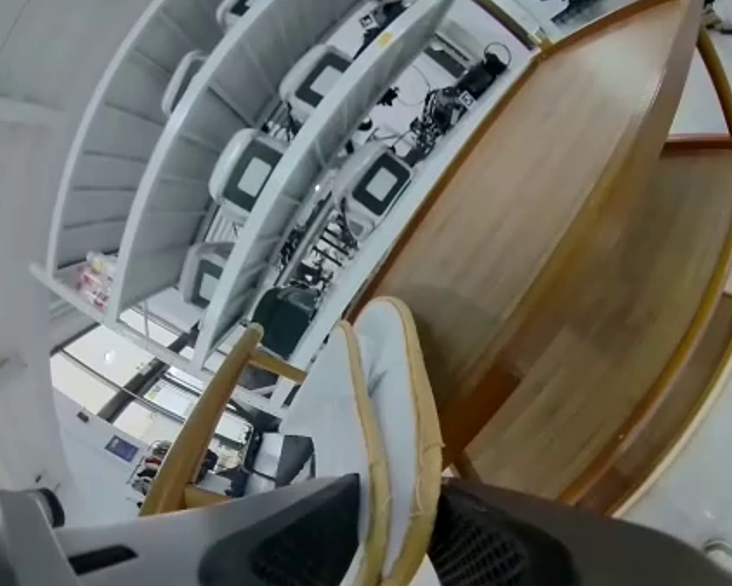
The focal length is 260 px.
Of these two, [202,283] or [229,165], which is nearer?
[229,165]

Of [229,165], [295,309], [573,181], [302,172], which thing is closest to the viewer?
[573,181]

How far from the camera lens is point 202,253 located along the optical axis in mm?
1035

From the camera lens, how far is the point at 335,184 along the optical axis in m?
1.012

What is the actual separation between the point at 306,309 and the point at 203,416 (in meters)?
1.013

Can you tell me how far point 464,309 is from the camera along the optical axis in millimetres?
171

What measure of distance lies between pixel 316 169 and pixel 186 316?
5915 millimetres

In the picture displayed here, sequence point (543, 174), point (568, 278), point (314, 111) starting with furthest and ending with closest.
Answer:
point (314, 111) > point (543, 174) > point (568, 278)

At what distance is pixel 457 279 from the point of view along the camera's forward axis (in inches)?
7.89

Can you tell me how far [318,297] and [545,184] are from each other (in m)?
1.231

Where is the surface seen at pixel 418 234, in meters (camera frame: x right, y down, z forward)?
(0.068, -0.077, 0.342)

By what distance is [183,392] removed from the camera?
450.7 centimetres

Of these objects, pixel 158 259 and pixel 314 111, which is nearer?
pixel 314 111

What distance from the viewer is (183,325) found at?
5.523 metres

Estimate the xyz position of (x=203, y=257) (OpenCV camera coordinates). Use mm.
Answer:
(-669, -167, 1033)

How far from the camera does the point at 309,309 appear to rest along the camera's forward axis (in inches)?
47.69

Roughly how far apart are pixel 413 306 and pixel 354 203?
83.4cm

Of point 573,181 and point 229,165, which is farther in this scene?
point 229,165

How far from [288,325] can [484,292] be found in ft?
3.723

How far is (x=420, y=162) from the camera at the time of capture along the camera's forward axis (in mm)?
1179

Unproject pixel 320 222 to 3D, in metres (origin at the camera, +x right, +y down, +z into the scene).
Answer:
(-0.424, -0.652, 2.452)

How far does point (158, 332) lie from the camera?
513.0cm

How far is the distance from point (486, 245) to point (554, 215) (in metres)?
0.057
